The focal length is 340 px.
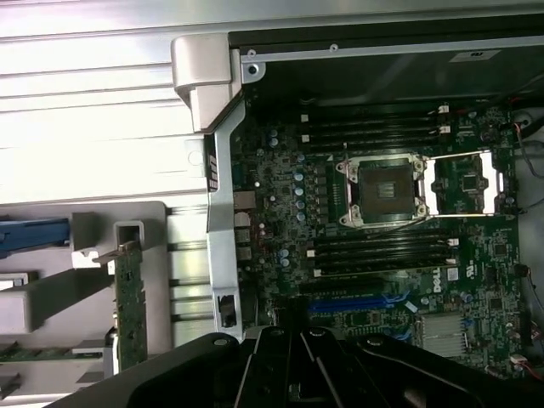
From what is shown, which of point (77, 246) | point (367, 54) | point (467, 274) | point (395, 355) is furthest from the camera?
point (467, 274)

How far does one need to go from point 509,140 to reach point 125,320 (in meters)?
0.42

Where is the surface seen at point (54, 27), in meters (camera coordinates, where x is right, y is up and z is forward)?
(-0.239, 0.199, 0.365)

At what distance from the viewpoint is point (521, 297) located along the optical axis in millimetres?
364

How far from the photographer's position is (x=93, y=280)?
0.33 meters

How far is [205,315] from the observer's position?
375 millimetres

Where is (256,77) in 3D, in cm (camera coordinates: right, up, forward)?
(-0.9, 8.0, 20.3)

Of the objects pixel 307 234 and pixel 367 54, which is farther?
pixel 307 234

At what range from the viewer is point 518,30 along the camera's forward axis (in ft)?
0.68

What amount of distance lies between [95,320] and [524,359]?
47.2 cm

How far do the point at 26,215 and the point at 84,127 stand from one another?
116 millimetres

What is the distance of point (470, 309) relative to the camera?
1.183 ft

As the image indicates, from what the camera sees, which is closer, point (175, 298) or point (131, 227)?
point (131, 227)

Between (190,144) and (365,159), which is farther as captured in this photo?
(365,159)

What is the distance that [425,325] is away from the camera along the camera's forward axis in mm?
353

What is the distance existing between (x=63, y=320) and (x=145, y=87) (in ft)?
0.90

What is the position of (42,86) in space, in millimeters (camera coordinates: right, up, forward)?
(-253, 135, 367)

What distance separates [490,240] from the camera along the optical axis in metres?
0.36

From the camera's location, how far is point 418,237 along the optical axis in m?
0.35

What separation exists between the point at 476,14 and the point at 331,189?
25.2 cm

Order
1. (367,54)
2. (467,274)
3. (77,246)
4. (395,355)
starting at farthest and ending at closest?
(467,274) > (77,246) > (367,54) > (395,355)

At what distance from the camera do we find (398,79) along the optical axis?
0.945 feet

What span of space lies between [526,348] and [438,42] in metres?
0.35
